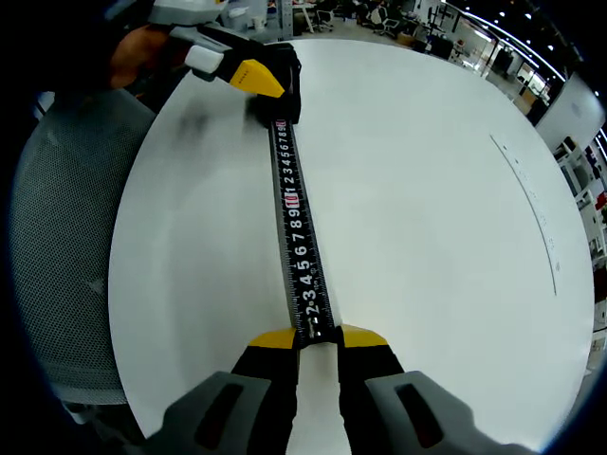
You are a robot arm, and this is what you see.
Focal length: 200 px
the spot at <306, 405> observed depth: 4.1in
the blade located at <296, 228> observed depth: 5.4in
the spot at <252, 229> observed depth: 5.9in
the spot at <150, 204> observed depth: 6.4in
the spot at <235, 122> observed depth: 7.9in
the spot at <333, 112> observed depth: 8.1in
